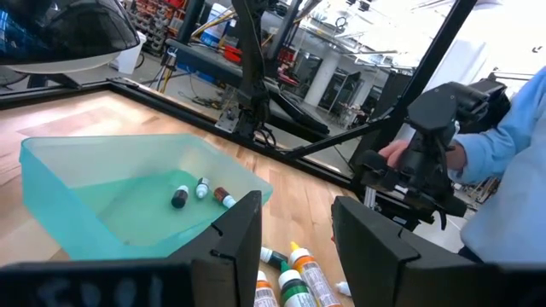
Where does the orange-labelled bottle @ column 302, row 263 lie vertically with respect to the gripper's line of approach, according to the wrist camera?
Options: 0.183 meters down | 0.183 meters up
0.183 meters down
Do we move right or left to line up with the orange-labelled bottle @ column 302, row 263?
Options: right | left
right
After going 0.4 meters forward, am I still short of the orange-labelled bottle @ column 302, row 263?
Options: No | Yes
No
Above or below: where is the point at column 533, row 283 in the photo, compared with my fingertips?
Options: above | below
below
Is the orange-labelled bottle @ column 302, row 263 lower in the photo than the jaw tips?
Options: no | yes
yes
